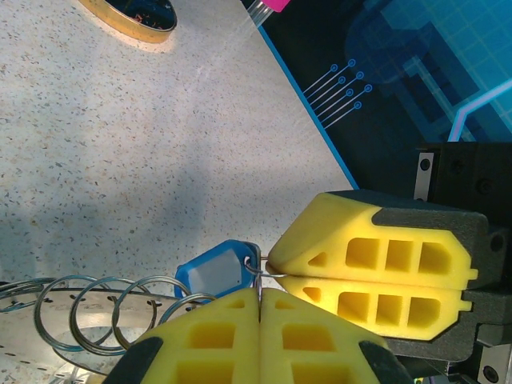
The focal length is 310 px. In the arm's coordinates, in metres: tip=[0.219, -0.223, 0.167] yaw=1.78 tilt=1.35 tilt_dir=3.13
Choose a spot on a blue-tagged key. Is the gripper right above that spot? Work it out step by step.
Blue-tagged key: pixel (218, 272)
Spot straight below the gripper: below the picture
Error right in the picture ≈ -0.002 m
Error up in the picture ≈ 0.019 m
Picture right, in the arm's axes = (cos(yaw), sin(yaw)) = (cos(1.78), sin(1.78)) = (-0.208, 0.978)
Picture up, in the arm's axes = (-sin(yaw), cos(yaw)) = (-0.978, -0.208)
Move = error right * picture right + error up * picture up = -0.002 * (-0.208, 0.978) + 0.019 * (-0.978, -0.208) = (-0.018, -0.006) m
Target = tip + move = (0.219, -0.223) + (-0.018, -0.006) = (0.201, -0.229) m
Length of the move = sqrt((-0.018)^2 + (-0.006)^2) = 0.019 m
Lined up (within 0.02 m)? 0.019 < 0.02, so yes
